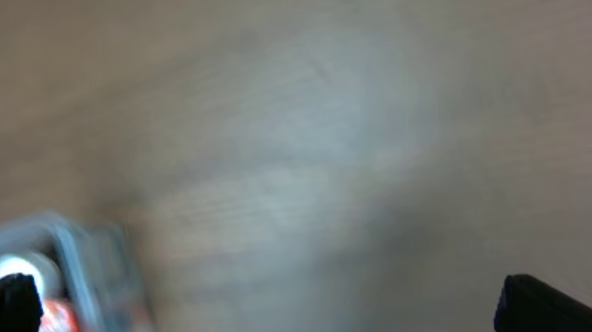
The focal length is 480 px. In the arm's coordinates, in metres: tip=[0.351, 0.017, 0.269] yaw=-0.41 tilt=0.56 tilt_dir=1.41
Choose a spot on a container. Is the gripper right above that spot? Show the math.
Container: at (89, 251)
Spot straight below the gripper: (319, 211)
Offset right in the image: about -0.154 m
Offset up in the image: about -0.025 m
Image right, in the arm's axes = (cos(yaw), sin(yaw)) = (cos(-0.41), sin(-0.41)) = (0.917, -0.399)
Image up, in the arm's axes = (-sin(yaw), cos(yaw)) = (0.399, 0.917)
Move = offset right * image right + offset up * image up = -0.154 * (0.917, -0.399) + (-0.025) * (0.399, 0.917) = (-0.151, 0.039) m
New position = tip + move = (0.351, 0.017) + (-0.151, 0.039) = (0.200, 0.056) m
Length of the move = sqrt((-0.151)^2 + 0.039^2) = 0.156 m
Lined up (within 0.02 m)? 0.156 >= 0.02, so no
